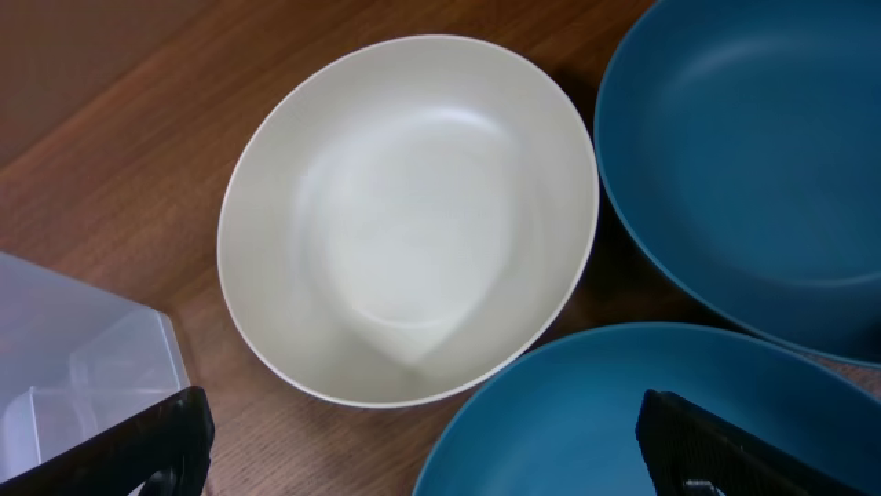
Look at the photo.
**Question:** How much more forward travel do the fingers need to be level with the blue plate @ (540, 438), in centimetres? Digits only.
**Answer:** 7.9

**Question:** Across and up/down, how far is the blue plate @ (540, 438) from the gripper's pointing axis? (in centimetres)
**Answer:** right 4.8; down 9.5

